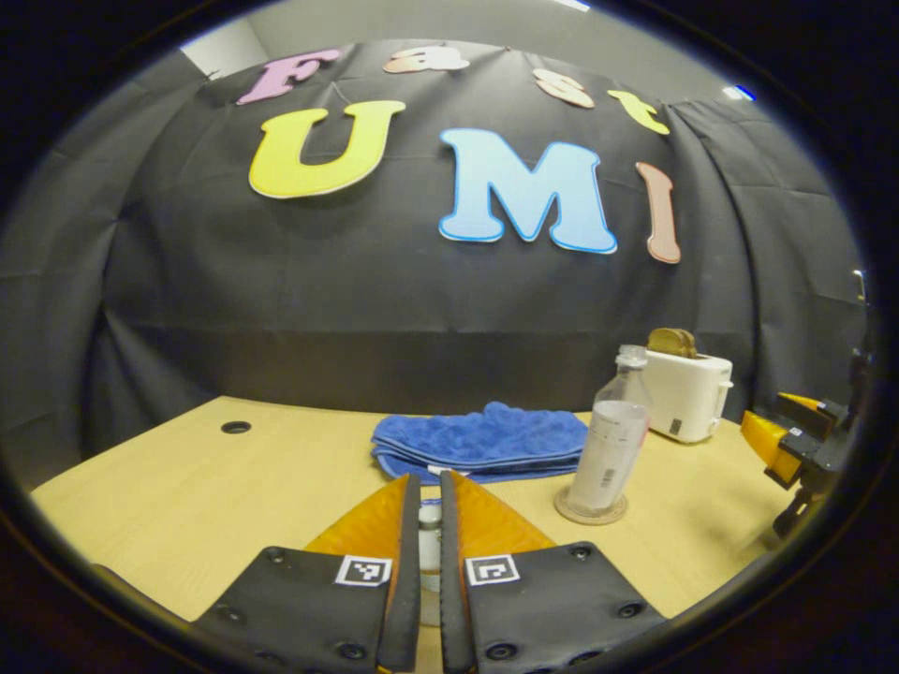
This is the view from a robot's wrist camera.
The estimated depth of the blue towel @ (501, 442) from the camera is 15.8 inches.
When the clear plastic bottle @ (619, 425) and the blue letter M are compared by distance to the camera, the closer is the clear plastic bottle.
